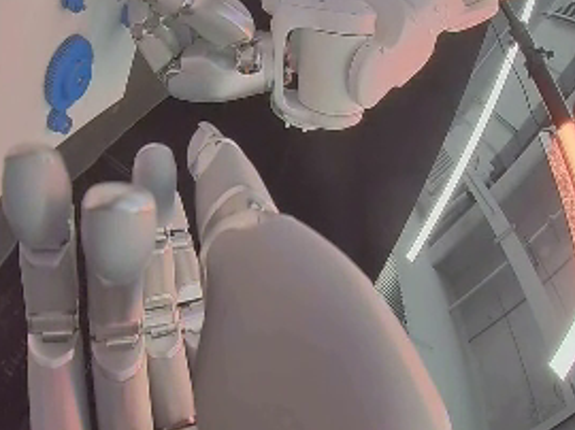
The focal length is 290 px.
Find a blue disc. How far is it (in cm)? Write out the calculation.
Location: (69, 77)
Edge pixels: (65, 110), (73, 36)
Apparent size = √((73 − 65)² + (110 − 36)²) = 74 px
Physical size ≈ 5.7 cm
Depth = focal length × physical size ÷ apparent size = 290 × 5.7 ÷ 74 = 22.3 cm
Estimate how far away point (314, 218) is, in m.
1.269
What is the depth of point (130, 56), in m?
0.348
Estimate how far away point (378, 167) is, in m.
1.187
